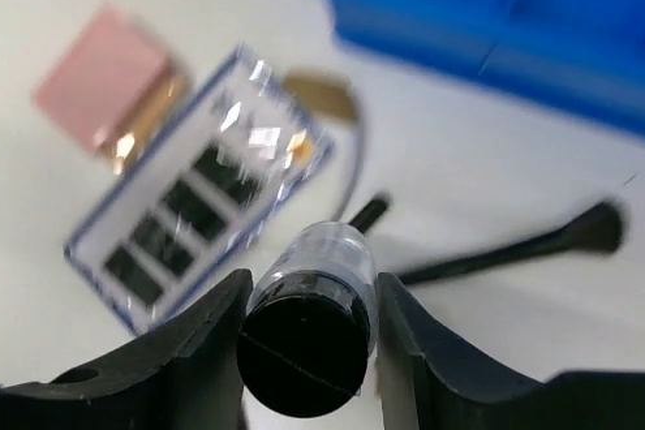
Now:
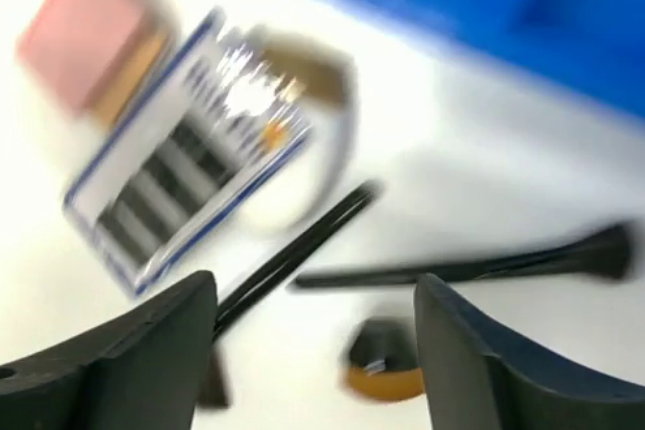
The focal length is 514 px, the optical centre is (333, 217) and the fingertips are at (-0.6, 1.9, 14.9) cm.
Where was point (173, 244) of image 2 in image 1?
[192, 272]
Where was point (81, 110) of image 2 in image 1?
[97, 149]
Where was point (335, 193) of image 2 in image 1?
[353, 205]
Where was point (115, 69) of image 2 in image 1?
[135, 108]
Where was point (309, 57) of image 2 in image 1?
[322, 82]
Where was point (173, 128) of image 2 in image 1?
[197, 156]
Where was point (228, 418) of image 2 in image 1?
out of view
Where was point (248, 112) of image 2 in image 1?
[272, 133]
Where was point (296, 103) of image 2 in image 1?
[317, 120]
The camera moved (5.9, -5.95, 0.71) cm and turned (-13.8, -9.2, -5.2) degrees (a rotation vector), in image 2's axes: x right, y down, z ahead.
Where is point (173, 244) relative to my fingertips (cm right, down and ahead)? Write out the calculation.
In image 1: (192, 272)
Lens distortion: small
Without the rotation = (192, 272) rotated by (13.8, 9.2, 5.2) degrees = (279, 139)
Parallax in x = 279 - 173 = 106 px
Pixels from centre = 279 - 333 = -54 px
Depth = (focal length × move right - pixels from centre × move ahead) / parallax = (514 × 5.9 - (-54) × 0.71) / 106 = (3032.6 - (-38.34)) / 106 = 3070.94 / 106 = 29.0 cm
Right of the camera = (x - centre x) × depth / focal length = (173 - 333) × 29.0 / 514 = -9.0 cm
Down from the camera = (y - centre y) × depth / focal length = (244 - 217) × 29.0 / 514 = 1.5 cm
Offset = (right, down, depth) - fingertips = (-9.0, 1.5, 29.0) - (-0.6, 1.9, 14.9) = (-8.4, -0.4, 14.1) cm
If I closed now, would that point be between the fingertips? no
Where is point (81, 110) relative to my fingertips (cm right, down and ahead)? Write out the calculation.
In image 1: (97, 149)
Lens distortion: small
Without the rotation = (97, 149) rotated by (13.8, 9.2, 5.2) degrees = (192, 6)
Parallax in x = 192 - 81 = 111 px
Pixels from centre = 192 - 333 = -141 px
Depth = (focal length × move right - pixels from centre × move ahead) / parallax = (514 × 5.9 - (-141) × 0.71) / 111 = (3032.6 - (-100.11)) / 111 = 3132.71 / 111 = 28.2 cm
Right of the camera ≈ -14.0 cm
Down from the camera ≈ -6.0 cm
Offset = (right, down, depth) - fingertips = (-14.0, -6.0, 28.2) - (-0.6, 1.9, 14.9) = (-13.4, -7.9, 13.3) cm
If I closed now, would that point be between the fingertips? no
